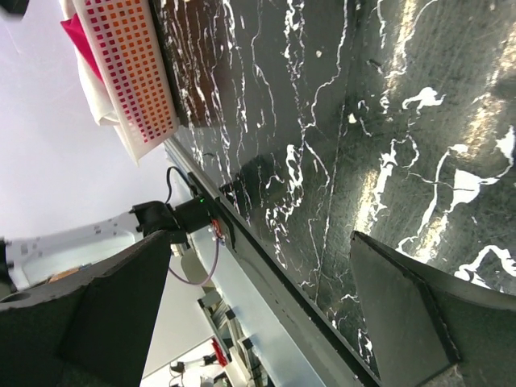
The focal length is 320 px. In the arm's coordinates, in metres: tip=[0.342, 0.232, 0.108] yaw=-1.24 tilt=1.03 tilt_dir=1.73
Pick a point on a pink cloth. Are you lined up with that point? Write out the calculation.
Pink cloth: at (72, 26)
Spot straight below the gripper: (401, 170)
Error right in the image ≈ -0.444 m
Error up in the image ≈ 0.010 m
Image right, in the arm's axes = (cos(yaw), sin(yaw)) = (cos(-1.24), sin(-1.24)) = (0.325, -0.946)
Image up, in the arm's axes = (-sin(yaw), cos(yaw)) = (0.946, 0.325)
Move = error right × image right + error up × image up = -0.444 × (0.325, -0.946) + 0.010 × (0.946, 0.325) = (-0.135, 0.423) m
Target = tip + move = (0.342, 0.232) + (-0.135, 0.423) = (0.207, 0.655) m
Length of the move = √((-0.135)² + 0.423²) = 0.444 m
Lined up (within 0.02 m)? 0.444 ≥ 0.02, so no
